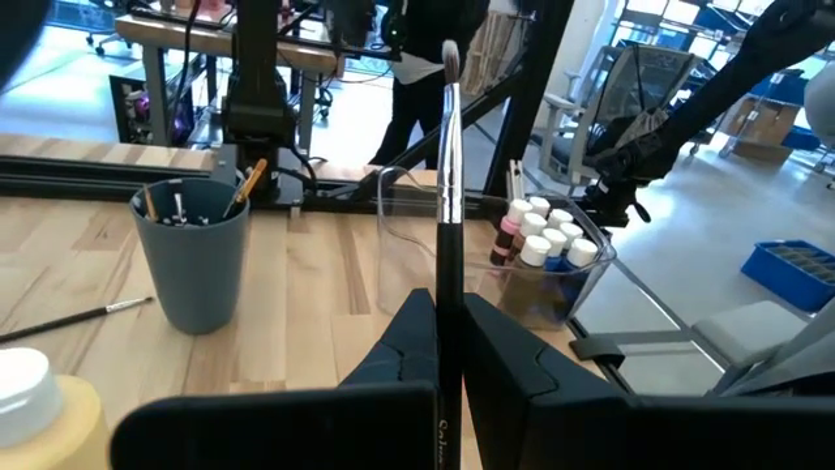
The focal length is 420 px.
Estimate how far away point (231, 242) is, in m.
0.342
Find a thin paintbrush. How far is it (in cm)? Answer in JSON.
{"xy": [450, 158], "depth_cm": 9.5}
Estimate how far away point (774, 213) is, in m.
3.846
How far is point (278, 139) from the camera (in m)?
0.535
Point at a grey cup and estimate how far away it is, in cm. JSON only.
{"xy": [192, 253], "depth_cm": 32.2}
